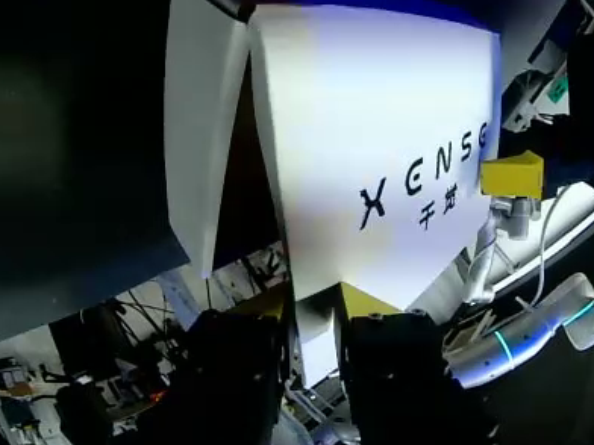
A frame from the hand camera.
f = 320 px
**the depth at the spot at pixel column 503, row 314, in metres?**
Roughly 4.52 m from the viewpoint.

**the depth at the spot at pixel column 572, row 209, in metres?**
Roughly 3.44 m from the viewpoint.

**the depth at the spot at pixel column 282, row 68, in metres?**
Roughly 0.07 m from the viewpoint.

